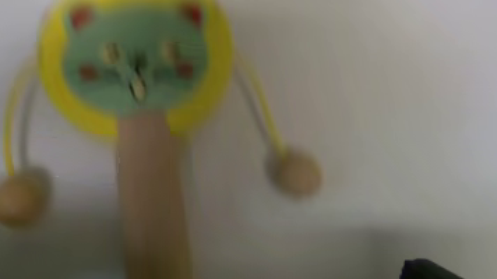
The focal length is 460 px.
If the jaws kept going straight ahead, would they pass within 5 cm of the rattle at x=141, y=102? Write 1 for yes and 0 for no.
1

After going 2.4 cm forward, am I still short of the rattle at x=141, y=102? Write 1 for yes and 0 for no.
1

